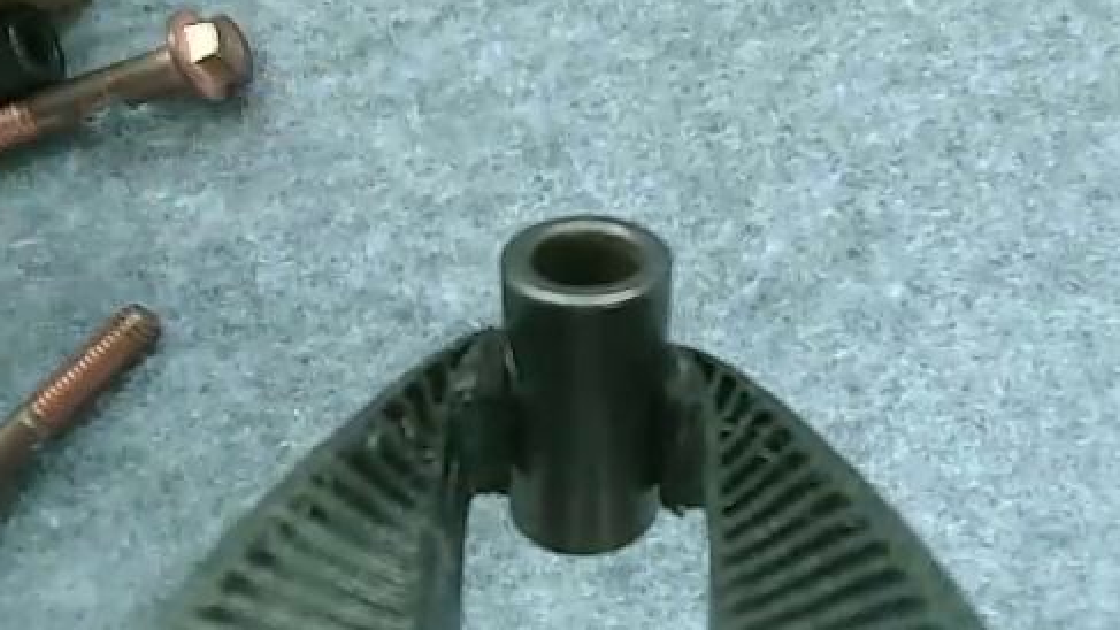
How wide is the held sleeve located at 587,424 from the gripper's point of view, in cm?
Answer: I'd put it at 1.8 centimeters.
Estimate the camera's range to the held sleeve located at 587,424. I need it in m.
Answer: The depth is 0.109 meters.
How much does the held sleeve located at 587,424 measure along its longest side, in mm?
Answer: About 38 millimeters, I think.
